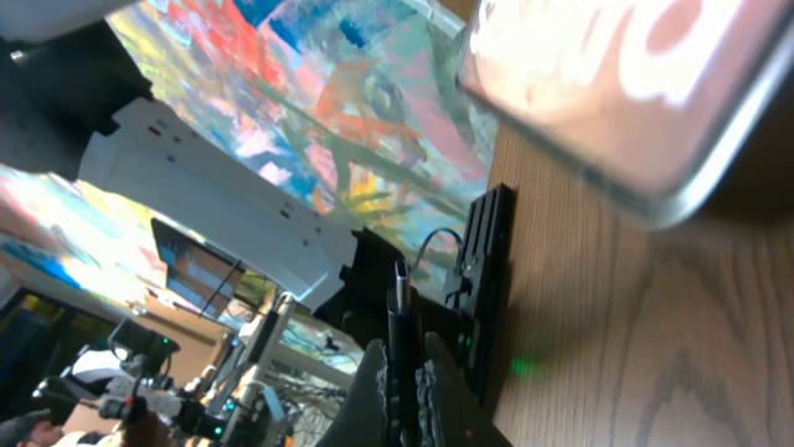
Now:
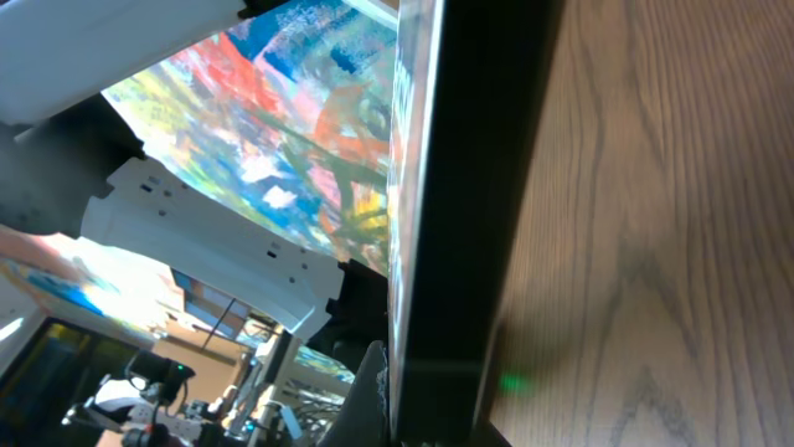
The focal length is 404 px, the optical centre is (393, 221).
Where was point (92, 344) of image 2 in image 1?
[66, 317]
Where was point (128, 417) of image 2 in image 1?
[106, 390]
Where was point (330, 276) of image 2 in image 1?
[344, 242]
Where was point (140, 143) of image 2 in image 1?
[148, 83]
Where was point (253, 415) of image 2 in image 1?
[235, 394]
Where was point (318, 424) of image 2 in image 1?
[296, 407]
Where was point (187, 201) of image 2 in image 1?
[197, 150]
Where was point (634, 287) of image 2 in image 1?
[669, 268]
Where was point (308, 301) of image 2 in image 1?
[321, 266]
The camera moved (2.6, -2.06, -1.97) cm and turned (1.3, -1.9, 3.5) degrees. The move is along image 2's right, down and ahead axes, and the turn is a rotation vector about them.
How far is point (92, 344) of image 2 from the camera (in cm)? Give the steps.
In image 1: (66, 317)
Lens distortion: small
Corrected for the turn = (66, 317) rotated by (-1.3, 1.9, -3.5) degrees = (92, 343)
Parallax in y = 343 - 344 = -1 px, too small to triangulate
Depth by eye: about 447.6 cm
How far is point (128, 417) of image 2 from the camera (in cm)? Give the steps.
In image 1: (106, 390)
Lens distortion: small
Corrected for the turn = (106, 390) rotated by (-1.3, 1.9, -3.5) degrees = (134, 414)
Parallax in x = 134 - 128 = 6 px, too small to triangulate
Depth by eye: about 103.4 cm
